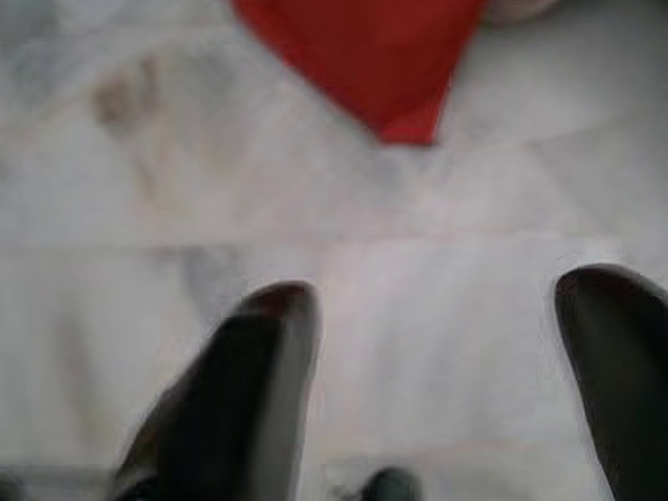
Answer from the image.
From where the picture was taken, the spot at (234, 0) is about 767 millimetres away.
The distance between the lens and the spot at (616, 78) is 782 millimetres.
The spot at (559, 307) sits 101 millimetres from the camera.
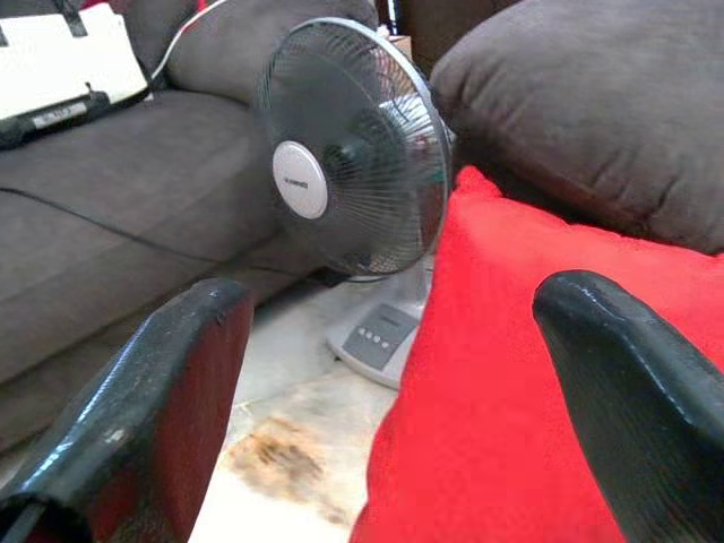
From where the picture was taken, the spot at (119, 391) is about 60 millimetres away.
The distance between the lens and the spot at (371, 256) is 629 millimetres.
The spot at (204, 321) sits 77 millimetres from the camera.
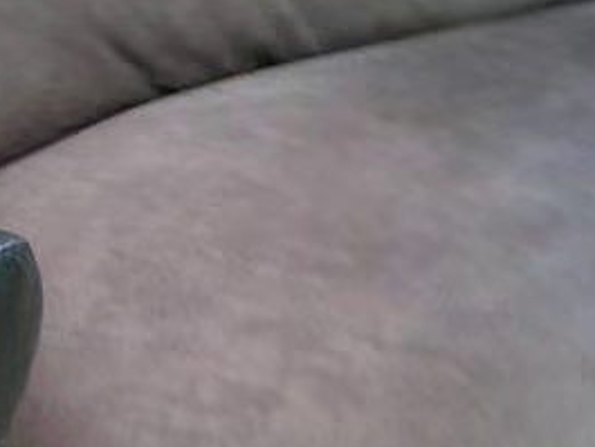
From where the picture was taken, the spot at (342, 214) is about 376 millimetres away.
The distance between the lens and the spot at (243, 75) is 487 millimetres.
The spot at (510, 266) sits 340 millimetres from the camera.
